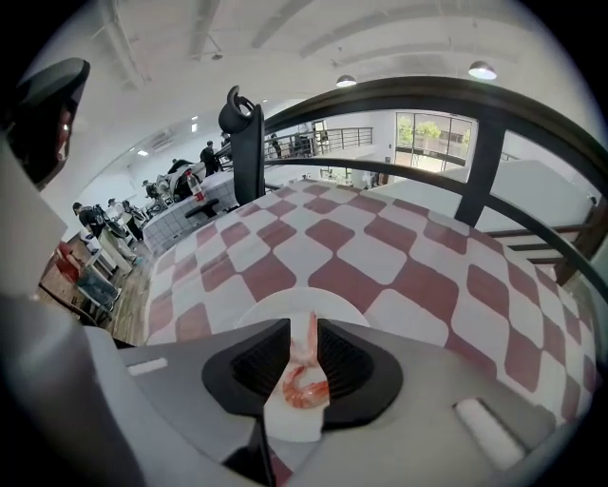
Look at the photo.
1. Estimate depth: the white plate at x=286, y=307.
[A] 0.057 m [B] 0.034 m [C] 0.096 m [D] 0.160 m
[D]
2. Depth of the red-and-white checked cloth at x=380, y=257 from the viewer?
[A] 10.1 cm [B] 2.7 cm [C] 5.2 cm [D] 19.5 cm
[D]
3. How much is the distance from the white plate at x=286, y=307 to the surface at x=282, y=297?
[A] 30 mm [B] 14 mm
[B]
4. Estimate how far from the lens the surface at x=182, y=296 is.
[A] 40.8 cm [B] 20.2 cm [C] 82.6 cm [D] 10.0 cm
[B]
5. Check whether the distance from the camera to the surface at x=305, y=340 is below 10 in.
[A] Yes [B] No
[A]
